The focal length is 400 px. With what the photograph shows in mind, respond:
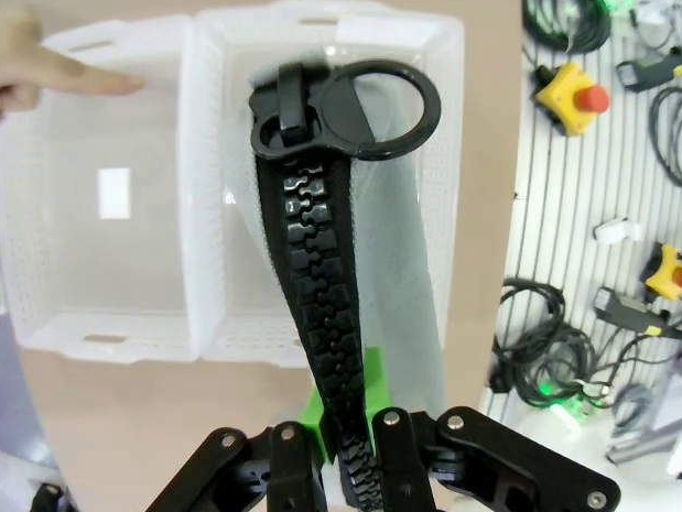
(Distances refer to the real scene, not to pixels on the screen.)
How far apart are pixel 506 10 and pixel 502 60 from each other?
5.9cm

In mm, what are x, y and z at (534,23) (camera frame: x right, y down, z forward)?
(264, -319, 437)

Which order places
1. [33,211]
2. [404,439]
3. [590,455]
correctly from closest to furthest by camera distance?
[404,439] → [33,211] → [590,455]

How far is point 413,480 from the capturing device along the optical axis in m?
0.079

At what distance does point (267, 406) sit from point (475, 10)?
48.2 cm

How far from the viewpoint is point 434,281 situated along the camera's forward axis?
13.64 inches

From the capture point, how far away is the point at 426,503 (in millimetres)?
72

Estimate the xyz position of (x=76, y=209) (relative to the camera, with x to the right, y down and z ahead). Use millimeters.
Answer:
(-277, -50, 354)

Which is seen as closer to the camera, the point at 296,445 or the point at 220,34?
the point at 296,445

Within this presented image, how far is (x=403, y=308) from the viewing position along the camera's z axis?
6.84 inches

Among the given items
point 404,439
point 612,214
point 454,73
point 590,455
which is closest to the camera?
point 404,439

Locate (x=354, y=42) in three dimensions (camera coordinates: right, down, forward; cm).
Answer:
(1.2, -19.5, 33.0)

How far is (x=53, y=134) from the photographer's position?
0.332 metres

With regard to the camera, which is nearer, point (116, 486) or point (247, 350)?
point (247, 350)

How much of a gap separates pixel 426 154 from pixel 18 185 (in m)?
0.408

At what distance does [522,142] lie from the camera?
0.496m

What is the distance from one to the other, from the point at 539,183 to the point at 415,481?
53.6 centimetres

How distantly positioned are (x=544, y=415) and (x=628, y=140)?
1.563 ft

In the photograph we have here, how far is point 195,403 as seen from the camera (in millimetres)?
419

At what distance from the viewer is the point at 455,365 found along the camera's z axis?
1.408ft

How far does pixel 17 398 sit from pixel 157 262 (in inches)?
68.63

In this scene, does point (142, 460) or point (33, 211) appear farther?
point (142, 460)

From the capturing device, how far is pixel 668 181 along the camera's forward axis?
0.527 metres
